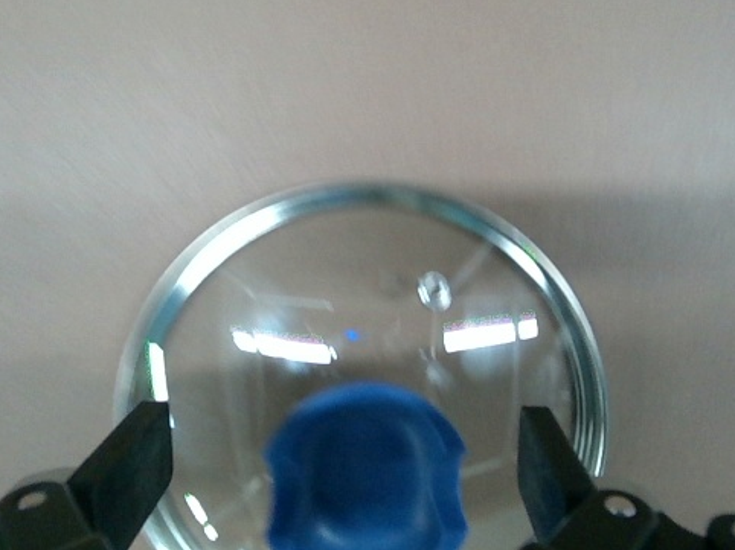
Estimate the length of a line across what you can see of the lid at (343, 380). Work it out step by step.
Actual size ≈ 17.5 cm
Opposite edges: (118, 380), (603, 380)
Size in the image = 603 - 118 = 485 px
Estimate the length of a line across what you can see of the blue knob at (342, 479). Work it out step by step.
Actual size ≈ 5.1 cm
Opposite edges: (273, 479), (458, 479)
Size in the image = 458 - 273 = 185 px
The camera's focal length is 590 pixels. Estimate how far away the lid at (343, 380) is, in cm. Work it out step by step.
Distance = focal length · actual size / size in the image = 590 · 17.5 / 485 = 21.3 cm
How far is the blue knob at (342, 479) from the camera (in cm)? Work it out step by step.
Distance = focal length · actual size / size in the image = 590 · 5.1 / 185 = 16.3 cm
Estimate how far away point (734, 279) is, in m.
0.22
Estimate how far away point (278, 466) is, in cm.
16.2
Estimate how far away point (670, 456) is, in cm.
22.1
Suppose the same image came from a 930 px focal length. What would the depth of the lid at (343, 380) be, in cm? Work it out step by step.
Distance = focal length · actual size / size in the image = 930 · 17.5 / 485 = 33.6 cm
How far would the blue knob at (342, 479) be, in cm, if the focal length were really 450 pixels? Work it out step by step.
Distance = focal length · actual size / size in the image = 450 · 5.1 / 185 = 12.4 cm
